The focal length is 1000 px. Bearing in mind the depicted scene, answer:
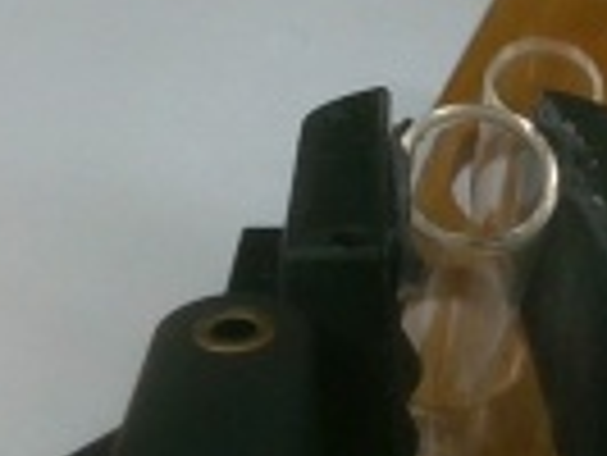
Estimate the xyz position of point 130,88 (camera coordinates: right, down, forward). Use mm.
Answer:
(-48, -40, 280)

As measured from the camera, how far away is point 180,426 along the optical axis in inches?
2.47

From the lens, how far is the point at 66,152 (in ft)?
0.877

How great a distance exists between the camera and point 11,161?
0.266 m

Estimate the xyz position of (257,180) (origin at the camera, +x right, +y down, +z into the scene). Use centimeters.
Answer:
(-1.1, -1.3, 25.8)

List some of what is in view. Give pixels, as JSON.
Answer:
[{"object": "clear glass test tube", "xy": [481, 180]}]

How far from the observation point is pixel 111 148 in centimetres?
26.7

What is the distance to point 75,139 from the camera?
0.270 meters

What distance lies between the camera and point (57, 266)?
246mm

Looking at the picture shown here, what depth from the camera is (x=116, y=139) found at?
26.9 cm

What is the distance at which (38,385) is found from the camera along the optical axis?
22.8 centimetres

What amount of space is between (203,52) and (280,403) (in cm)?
23.3
